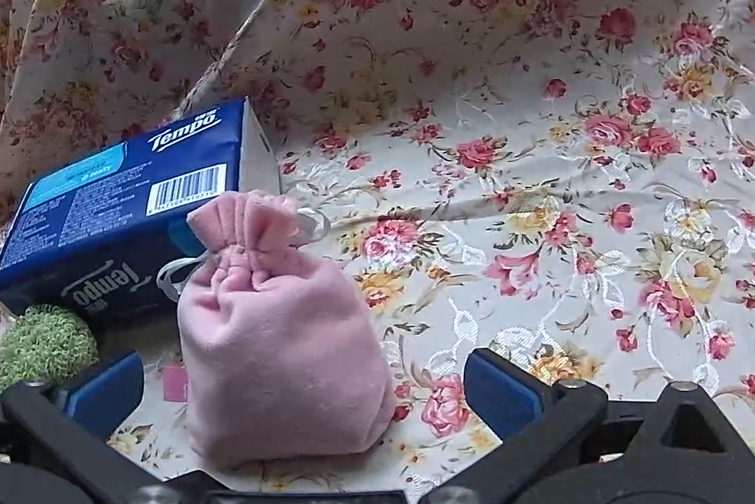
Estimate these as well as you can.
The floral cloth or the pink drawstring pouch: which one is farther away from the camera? The floral cloth
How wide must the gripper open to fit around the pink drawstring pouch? Approx. 7.3 cm
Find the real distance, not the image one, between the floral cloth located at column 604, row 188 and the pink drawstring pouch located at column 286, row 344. Approx. 18.0 cm
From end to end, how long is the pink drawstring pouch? Approx. 10.6 cm
